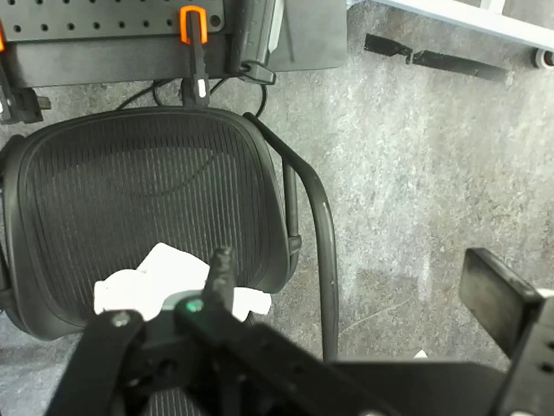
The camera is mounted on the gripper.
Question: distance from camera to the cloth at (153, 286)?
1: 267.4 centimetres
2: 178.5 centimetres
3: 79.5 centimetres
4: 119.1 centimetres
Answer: 3

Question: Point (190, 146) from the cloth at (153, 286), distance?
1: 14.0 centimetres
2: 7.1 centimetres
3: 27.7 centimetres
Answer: 3

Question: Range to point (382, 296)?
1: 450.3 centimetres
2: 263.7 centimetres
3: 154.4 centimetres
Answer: 3

